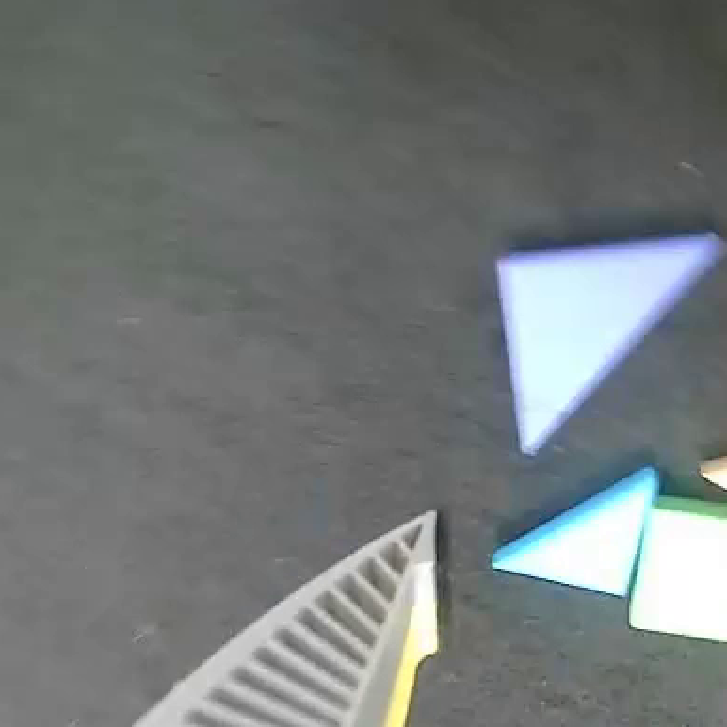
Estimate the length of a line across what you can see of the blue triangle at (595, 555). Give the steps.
True size ~ 2.4 cm
Opposite edges: (570, 510), (616, 593)
Size in the image = sqrt((616 - 570)**2 + (593 - 510)**2) = 95 px
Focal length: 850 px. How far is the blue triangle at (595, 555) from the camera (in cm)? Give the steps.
Depth = focal length * true size / size in the image = 850 * 2.4 / 95 = 21.5 cm
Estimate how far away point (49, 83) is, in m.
0.20
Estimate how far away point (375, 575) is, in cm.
11.3
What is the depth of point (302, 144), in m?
0.19
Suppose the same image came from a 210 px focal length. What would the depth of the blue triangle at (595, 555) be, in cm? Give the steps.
Depth = focal length * true size / size in the image = 210 * 2.4 / 95 = 5.3 cm
